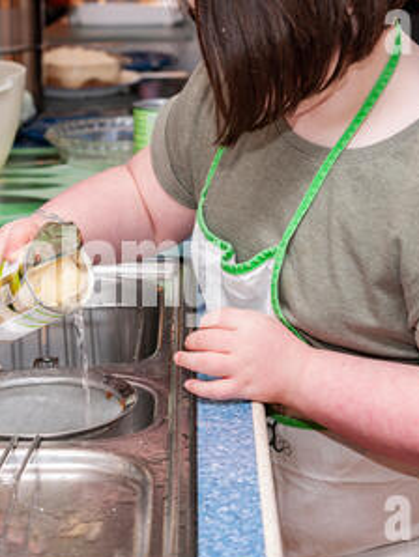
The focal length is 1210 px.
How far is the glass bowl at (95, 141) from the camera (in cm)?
193.6
